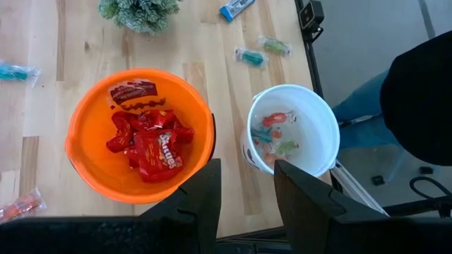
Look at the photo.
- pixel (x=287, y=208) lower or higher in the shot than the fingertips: lower
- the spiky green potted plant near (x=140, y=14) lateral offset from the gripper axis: 14.7 cm left
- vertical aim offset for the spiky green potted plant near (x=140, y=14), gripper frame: 10.3 cm up
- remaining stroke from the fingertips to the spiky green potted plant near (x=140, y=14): 29.4 cm
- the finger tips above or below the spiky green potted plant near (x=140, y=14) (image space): below
